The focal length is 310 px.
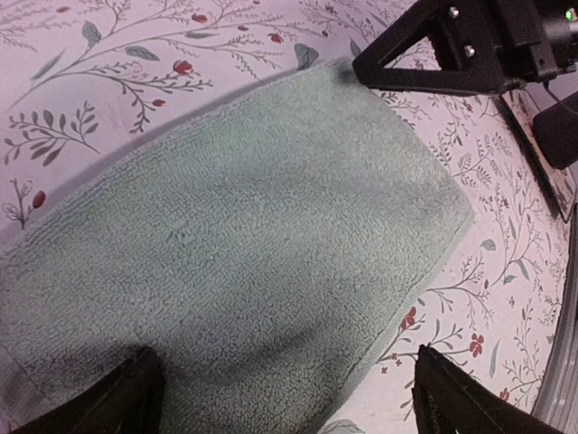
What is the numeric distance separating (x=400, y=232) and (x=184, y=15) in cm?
19.1

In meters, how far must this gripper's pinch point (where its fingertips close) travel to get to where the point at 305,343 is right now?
0.019

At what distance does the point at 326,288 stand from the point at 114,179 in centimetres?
9.4

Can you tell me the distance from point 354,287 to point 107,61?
174 millimetres

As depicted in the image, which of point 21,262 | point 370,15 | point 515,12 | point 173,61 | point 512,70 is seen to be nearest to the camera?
point 21,262

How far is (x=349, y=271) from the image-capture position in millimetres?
130

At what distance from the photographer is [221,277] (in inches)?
4.29

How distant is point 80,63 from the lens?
0.130 metres

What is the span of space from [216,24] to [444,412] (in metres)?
0.237

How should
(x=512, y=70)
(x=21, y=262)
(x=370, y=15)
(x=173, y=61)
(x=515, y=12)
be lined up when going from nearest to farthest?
(x=21, y=262), (x=515, y=12), (x=512, y=70), (x=173, y=61), (x=370, y=15)

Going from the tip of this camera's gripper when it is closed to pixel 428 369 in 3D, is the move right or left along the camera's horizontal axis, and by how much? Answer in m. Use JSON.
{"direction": "right", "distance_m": 0.045}

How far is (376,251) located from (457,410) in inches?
3.25

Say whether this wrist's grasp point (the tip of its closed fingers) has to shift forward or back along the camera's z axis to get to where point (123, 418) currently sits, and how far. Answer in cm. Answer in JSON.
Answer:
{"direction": "back", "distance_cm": 2.7}

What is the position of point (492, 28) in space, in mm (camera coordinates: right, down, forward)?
(101, -90, 109)

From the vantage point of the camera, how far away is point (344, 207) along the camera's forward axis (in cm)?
14.1

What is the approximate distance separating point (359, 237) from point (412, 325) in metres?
0.065

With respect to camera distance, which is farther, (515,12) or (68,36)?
(68,36)

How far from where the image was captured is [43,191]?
0.104 m

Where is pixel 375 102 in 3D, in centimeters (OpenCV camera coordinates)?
(5.6, -6.9, 18.1)

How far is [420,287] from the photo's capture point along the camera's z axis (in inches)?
5.60

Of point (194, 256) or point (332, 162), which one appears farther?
point (332, 162)

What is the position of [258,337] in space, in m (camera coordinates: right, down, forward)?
(-0.010, 0.045, 0.105)

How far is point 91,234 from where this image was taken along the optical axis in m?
0.093

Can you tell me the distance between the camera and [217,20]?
0.180 m

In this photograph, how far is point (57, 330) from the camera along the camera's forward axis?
7.9cm

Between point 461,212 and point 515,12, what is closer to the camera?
point 515,12

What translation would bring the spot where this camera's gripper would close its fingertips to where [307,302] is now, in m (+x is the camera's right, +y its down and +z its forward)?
(0.008, -0.016, 0.024)
